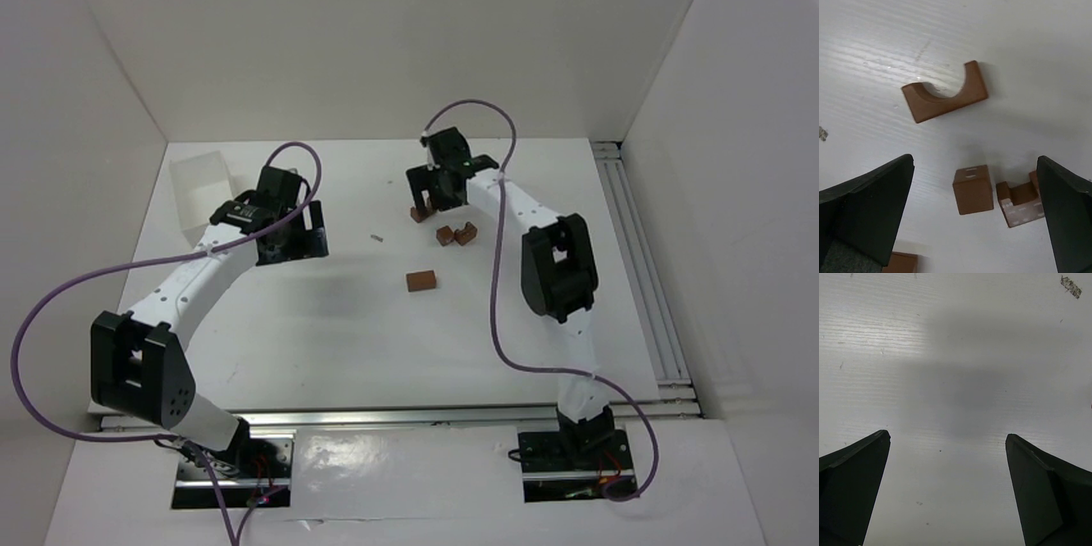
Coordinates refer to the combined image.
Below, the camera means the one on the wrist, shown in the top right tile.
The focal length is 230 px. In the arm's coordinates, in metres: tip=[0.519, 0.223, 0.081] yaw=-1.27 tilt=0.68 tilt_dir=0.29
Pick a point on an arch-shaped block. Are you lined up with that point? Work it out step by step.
Arch-shaped block: at (946, 106)
Spot straight below the gripper: (976, 138)
Gap right in the image ≈ -0.022 m
Gap up in the image ≈ 0.031 m
Image right, in the arm's axes = (cos(yaw), sin(yaw)) = (cos(-1.27), sin(-1.27)) = (0.296, -0.955)
Image up, in the arm's axes = (-sin(yaw), cos(yaw)) = (0.955, 0.296)
Move = gap right * image right + gap up * image up = -0.022 * (0.296, -0.955) + 0.031 * (0.955, 0.296) = (0.023, 0.030) m
Target = tip + move = (0.519, 0.223) + (0.023, 0.030) = (0.542, 0.253) m
Length of the move = sqrt(0.023^2 + 0.030^2) = 0.038 m
Lined up (within 0.02 m)? 0.038 >= 0.02, so no
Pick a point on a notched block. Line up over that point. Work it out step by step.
Notched block: at (1022, 202)
Spot straight below the gripper: (976, 138)
Gap right in the image ≈ 0.038 m
Gap up in the image ≈ -0.049 m
Image right, in the arm's axes = (cos(yaw), sin(yaw)) = (cos(-1.27), sin(-1.27)) = (0.296, -0.955)
Image up, in the arm's axes = (-sin(yaw), cos(yaw)) = (0.955, 0.296)
Move = gap right * image right + gap up * image up = 0.038 * (0.296, -0.955) + (-0.049) * (0.955, 0.296) = (-0.036, -0.051) m
Target = tip + move = (0.519, 0.223) + (-0.036, -0.051) = (0.483, 0.172) m
Length of the move = sqrt((-0.036)^2 + (-0.051)^2) = 0.062 m
Lined up already (within 0.02 m)? 0.062 >= 0.02, so no
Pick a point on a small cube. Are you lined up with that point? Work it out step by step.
Small cube: at (973, 189)
Spot straight below the gripper: (976, 138)
Gap right in the image ≈ -0.002 m
Gap up in the image ≈ -0.036 m
Image right, in the arm's axes = (cos(yaw), sin(yaw)) = (cos(-1.27), sin(-1.27)) = (0.296, -0.955)
Image up, in the arm's axes = (-sin(yaw), cos(yaw)) = (0.955, 0.296)
Move = gap right * image right + gap up * image up = -0.002 * (0.296, -0.955) + (-0.036) * (0.955, 0.296) = (-0.035, -0.009) m
Target = tip + move = (0.519, 0.223) + (-0.035, -0.009) = (0.484, 0.214) m
Length of the move = sqrt((-0.035)^2 + (-0.009)^2) = 0.036 m
Lined up (within 0.02 m)? 0.036 >= 0.02, so no
